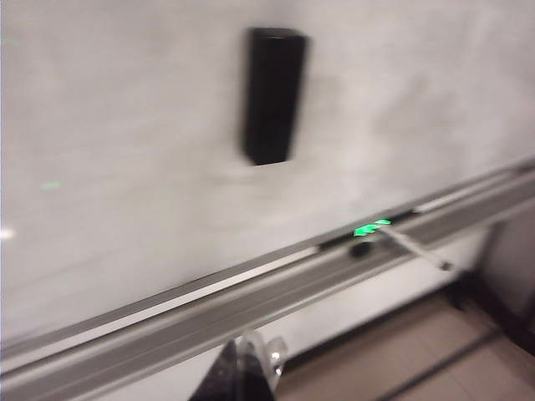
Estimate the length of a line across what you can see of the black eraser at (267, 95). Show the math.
Actual size ~ 5.3 cm
Endpoints: (244, 94), (300, 98)
Apparent size = sqrt((300 - 244)**2 + (98 - 94)**2) = 56 px
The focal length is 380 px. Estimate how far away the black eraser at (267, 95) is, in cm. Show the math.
Distance from the camera = focal length * actual size / apparent size = 380 * 5.3 / 56 = 36.0 cm
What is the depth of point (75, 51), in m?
0.28
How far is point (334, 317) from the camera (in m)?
1.37
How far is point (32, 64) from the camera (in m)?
0.27
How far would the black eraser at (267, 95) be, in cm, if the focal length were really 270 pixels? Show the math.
Distance from the camera = focal length * actual size / apparent size = 270 * 5.3 / 56 = 25.6 cm
